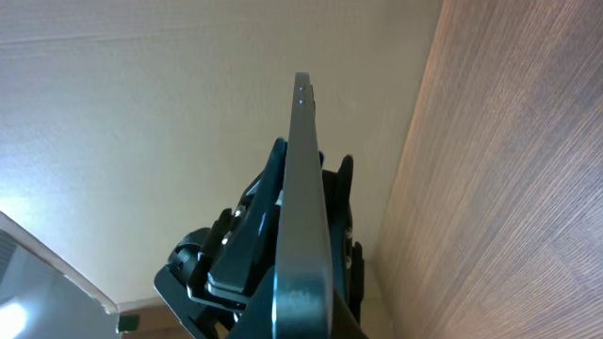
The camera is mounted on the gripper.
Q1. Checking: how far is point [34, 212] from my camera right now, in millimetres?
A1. The camera is 559 mm from point [34, 212].

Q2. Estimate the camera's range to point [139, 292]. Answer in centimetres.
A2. It's about 84.5 cm away.

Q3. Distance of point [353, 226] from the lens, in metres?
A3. That's 0.743 m.

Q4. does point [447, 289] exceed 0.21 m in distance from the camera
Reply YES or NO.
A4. YES

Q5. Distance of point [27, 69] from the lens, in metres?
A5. Somewhere near 0.372 m.

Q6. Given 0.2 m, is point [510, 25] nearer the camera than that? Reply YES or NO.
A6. NO

